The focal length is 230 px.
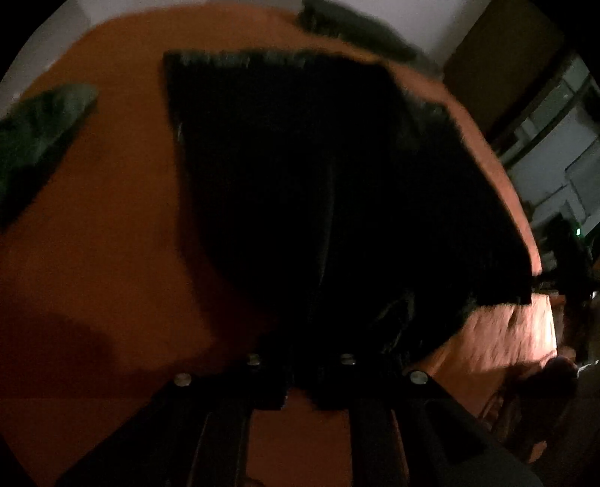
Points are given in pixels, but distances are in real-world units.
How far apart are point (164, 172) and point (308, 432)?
213 mm

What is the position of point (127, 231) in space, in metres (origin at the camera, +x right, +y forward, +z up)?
(-0.119, 0.127, 0.014)

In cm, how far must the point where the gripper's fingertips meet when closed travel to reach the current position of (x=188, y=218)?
9.6

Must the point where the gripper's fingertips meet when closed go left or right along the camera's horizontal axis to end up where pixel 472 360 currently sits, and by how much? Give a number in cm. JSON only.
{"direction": "right", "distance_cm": 18.2}

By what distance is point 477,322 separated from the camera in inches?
7.56

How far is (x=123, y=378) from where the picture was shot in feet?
0.313

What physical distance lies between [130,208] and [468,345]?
12.92 inches

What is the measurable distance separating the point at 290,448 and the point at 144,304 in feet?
0.429

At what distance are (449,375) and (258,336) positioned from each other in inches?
7.01

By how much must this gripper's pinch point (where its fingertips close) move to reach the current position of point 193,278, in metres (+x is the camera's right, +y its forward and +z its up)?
(-0.066, 0.002, 0.018)

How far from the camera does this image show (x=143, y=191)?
5.52 inches

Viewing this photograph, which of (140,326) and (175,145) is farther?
(175,145)

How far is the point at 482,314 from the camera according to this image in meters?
0.198

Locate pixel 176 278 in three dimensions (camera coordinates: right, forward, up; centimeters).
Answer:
(-7.7, 12.9, -1.6)

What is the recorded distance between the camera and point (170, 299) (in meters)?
0.124

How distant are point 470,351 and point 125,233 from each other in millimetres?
326

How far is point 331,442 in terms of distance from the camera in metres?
0.114

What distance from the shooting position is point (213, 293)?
133mm

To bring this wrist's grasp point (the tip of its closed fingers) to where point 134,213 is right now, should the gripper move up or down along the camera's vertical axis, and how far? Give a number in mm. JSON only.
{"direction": "up", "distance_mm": 62}

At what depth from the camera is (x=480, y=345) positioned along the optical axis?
182 millimetres

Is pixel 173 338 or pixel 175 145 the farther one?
pixel 175 145

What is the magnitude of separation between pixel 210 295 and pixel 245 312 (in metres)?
0.024

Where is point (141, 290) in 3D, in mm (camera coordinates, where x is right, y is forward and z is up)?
(-100, 120, -24)

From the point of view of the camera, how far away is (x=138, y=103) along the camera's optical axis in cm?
16.8
